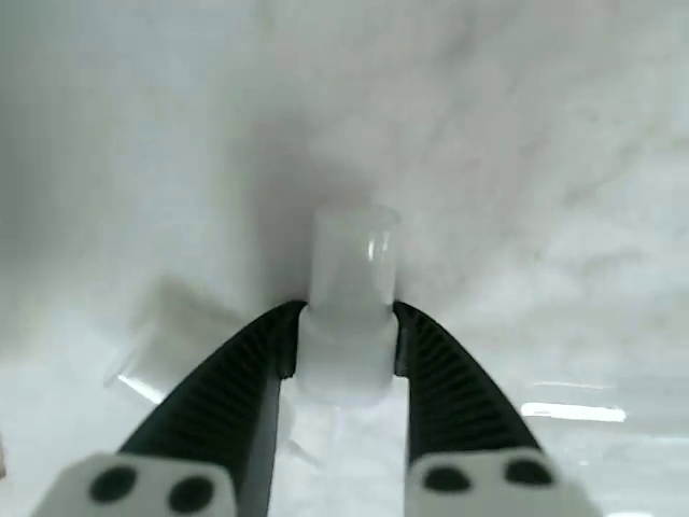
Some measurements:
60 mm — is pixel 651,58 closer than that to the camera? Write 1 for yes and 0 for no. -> 0
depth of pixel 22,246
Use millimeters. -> 136 mm
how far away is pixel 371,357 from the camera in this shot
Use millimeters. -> 128 mm
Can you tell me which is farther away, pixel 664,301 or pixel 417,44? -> pixel 664,301
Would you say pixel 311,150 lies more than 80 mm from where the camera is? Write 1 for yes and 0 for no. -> 1
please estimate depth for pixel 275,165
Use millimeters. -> 128 mm
